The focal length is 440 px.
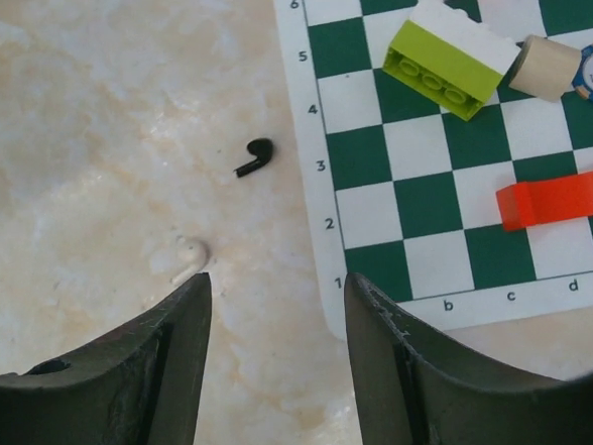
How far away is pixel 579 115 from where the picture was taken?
270 millimetres

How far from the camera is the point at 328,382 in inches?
10.46

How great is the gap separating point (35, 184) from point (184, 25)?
0.147 meters

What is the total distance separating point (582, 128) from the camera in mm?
269

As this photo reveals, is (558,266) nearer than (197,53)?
Yes

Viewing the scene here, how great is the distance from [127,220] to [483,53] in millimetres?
238

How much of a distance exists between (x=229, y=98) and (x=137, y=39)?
0.078 m

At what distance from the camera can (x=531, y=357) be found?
0.851 ft

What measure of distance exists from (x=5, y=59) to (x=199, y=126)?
15.1 cm

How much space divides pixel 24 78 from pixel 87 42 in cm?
5.1

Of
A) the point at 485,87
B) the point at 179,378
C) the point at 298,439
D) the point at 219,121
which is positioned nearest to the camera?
the point at 179,378

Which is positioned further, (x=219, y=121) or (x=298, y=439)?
(x=219, y=121)

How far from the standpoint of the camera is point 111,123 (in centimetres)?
29.1

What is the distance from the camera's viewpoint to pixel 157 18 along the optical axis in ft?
0.972

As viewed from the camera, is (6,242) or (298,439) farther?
(6,242)

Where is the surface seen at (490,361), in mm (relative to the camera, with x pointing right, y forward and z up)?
(35, 78, -25)

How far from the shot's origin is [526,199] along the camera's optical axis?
0.244 m

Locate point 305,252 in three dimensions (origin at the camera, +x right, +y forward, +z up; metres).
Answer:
(0.005, 0.274, -0.019)

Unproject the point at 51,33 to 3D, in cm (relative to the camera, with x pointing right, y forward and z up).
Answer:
(-17.2, 30.1, 13.2)

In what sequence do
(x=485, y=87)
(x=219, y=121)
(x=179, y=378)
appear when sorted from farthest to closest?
(x=219, y=121)
(x=485, y=87)
(x=179, y=378)

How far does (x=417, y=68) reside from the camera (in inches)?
10.15

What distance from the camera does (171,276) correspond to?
0.913 ft

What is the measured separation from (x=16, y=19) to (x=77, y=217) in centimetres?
15.1
